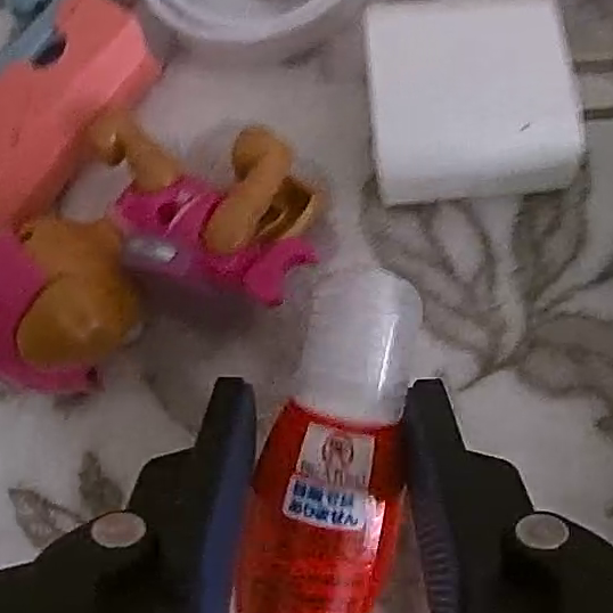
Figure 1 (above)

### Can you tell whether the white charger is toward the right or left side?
right

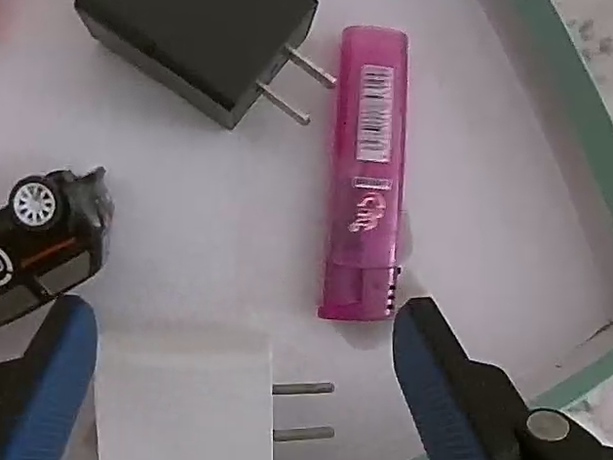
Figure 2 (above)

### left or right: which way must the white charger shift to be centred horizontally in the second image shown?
right

